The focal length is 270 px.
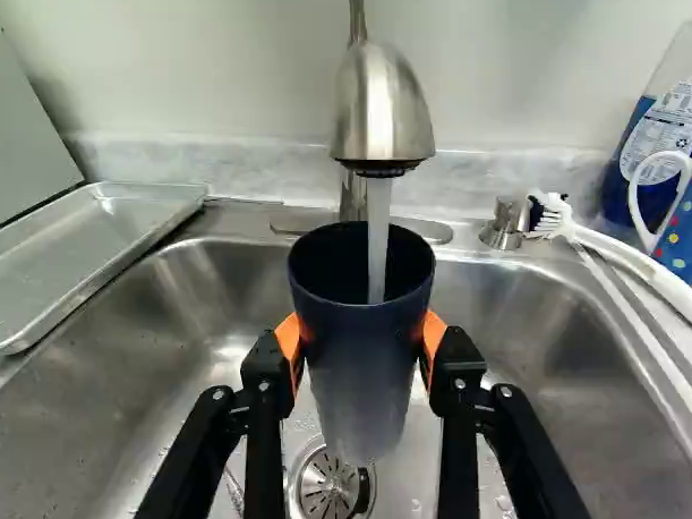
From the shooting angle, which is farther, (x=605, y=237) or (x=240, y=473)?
(x=240, y=473)

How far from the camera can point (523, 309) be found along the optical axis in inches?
13.19

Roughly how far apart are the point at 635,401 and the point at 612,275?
0.148 m

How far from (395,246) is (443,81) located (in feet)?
1.032

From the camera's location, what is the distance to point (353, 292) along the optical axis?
190 millimetres

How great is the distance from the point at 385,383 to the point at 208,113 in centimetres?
48.5

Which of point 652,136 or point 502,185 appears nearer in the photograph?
point 652,136

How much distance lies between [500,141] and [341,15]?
0.268 m

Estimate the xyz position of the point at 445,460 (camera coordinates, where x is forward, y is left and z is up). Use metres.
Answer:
(0.089, -0.034, -0.070)

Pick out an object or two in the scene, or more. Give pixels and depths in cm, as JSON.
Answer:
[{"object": "faucet", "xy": [383, 110], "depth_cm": 11.7}, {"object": "sink", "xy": [554, 325], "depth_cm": 31.1}, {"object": "dark cup", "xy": [360, 375], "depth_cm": 13.0}]

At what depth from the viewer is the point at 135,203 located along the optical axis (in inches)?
18.65

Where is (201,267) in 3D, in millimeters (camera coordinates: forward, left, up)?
(397, 208, -13)

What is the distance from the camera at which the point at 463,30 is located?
1.056 ft

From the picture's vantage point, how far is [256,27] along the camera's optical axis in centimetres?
36.1

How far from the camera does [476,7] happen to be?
1.008 feet

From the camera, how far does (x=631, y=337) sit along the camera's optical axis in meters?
0.234

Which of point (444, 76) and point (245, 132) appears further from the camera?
point (245, 132)

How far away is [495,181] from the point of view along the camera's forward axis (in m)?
0.392
